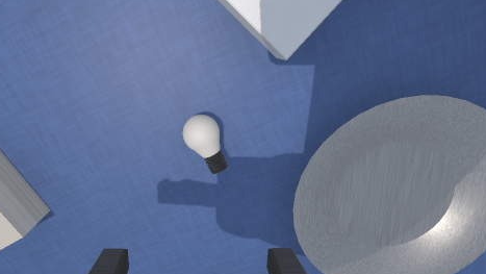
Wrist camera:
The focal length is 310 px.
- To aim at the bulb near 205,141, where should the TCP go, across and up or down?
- right: 0.5 cm and up: 4.1 cm
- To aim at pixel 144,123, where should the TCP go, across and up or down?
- left: 4.0 cm and up: 4.7 cm
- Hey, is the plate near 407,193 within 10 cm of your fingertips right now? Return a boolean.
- false
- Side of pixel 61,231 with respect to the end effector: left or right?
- left
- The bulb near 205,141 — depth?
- 21.0 cm
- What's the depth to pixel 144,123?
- 23.3 cm
